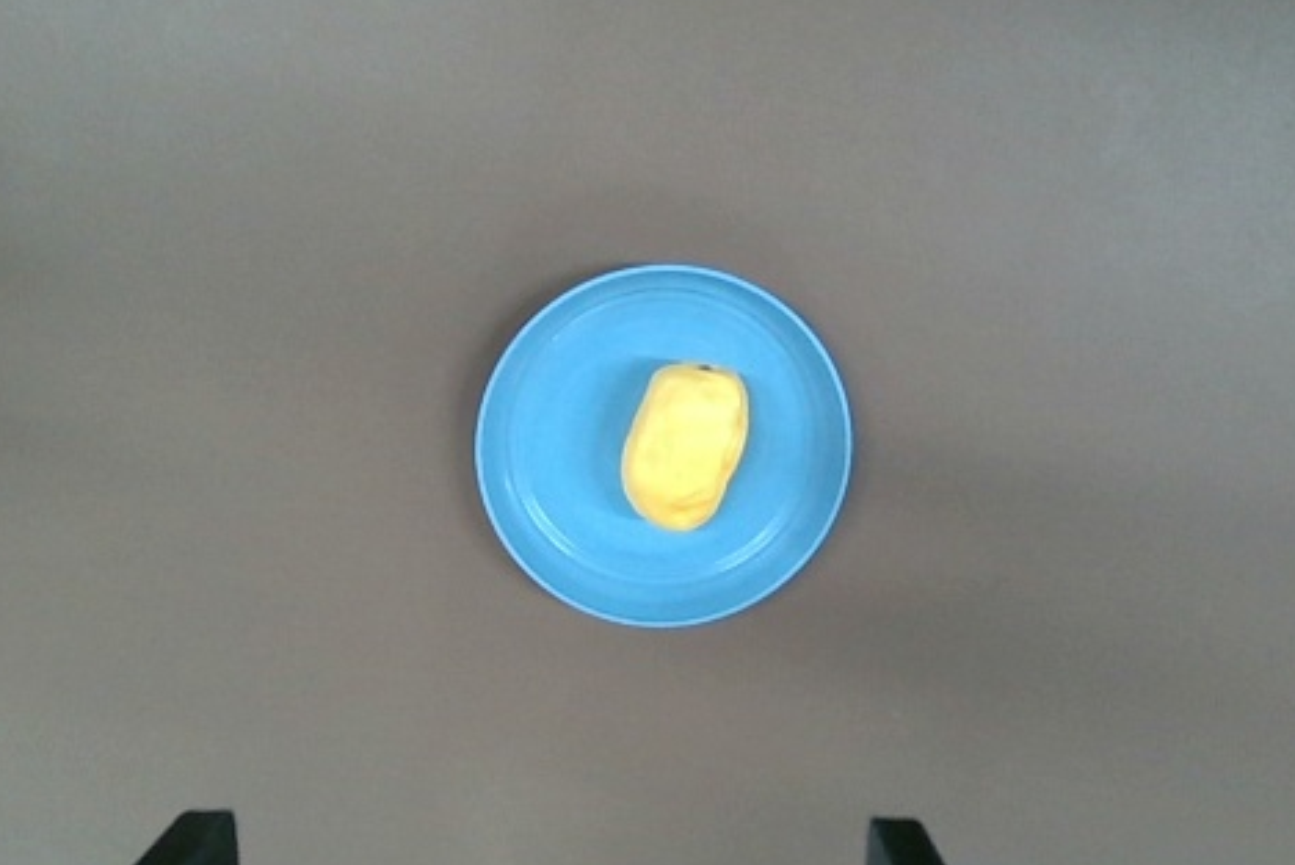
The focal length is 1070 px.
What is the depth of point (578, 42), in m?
0.528
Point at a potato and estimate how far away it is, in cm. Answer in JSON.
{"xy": [691, 426], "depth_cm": 53.6}
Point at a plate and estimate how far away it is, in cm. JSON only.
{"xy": [567, 385], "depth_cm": 56.7}
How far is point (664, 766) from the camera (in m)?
0.639
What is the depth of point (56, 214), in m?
0.542
